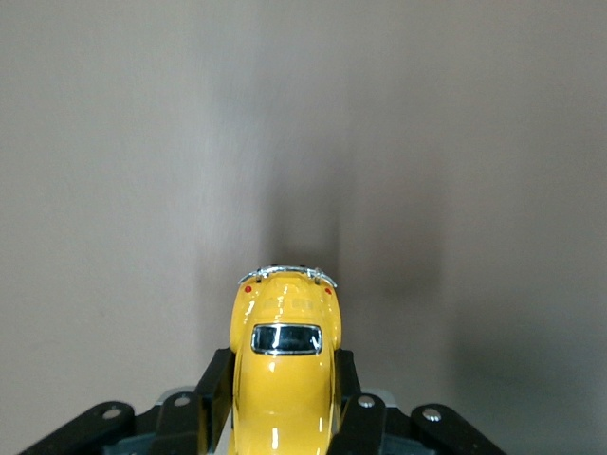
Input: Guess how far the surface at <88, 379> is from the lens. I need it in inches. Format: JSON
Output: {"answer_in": 8.2}
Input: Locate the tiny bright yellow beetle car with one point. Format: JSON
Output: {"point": [285, 365]}
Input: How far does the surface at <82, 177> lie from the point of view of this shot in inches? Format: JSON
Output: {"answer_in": 7.7}
